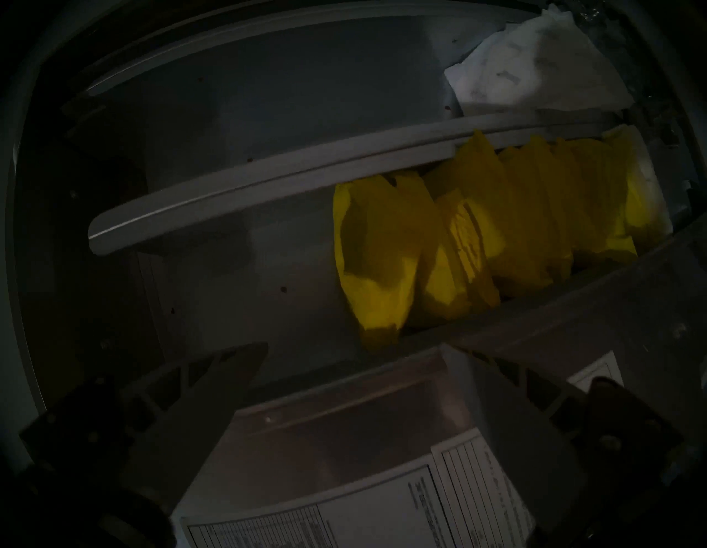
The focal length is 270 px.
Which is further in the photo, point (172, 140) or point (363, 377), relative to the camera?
point (172, 140)

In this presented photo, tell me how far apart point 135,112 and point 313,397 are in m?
0.25

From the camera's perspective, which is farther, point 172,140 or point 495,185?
point 172,140

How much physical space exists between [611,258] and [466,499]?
175mm

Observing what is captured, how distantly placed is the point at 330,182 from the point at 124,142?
215mm

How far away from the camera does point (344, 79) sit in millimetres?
226

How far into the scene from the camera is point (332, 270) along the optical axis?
225 millimetres

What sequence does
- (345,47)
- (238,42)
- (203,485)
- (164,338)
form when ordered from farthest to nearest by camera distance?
(164,338) > (345,47) > (238,42) > (203,485)

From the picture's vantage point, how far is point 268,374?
0.21 m

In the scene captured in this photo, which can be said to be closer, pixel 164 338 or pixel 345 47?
pixel 345 47

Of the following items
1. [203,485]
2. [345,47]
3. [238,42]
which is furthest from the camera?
[345,47]

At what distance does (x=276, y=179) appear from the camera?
14.3 centimetres

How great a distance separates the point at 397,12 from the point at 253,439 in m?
0.28

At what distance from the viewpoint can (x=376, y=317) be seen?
0.14 metres

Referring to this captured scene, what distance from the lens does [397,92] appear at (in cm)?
24.0

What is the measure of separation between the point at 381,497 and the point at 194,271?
0.686ft

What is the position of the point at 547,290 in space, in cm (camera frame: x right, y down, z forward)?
(11.2, 0.8, 14.3)

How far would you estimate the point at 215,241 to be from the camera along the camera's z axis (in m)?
0.22

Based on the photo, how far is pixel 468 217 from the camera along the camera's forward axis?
14.6cm

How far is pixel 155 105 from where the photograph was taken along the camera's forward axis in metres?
0.18

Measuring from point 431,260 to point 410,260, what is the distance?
0.53 inches

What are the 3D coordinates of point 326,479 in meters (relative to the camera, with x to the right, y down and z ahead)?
(-0.013, 0.100, 0.121)

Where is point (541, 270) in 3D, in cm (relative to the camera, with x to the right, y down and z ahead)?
(11.4, -0.3, 15.2)
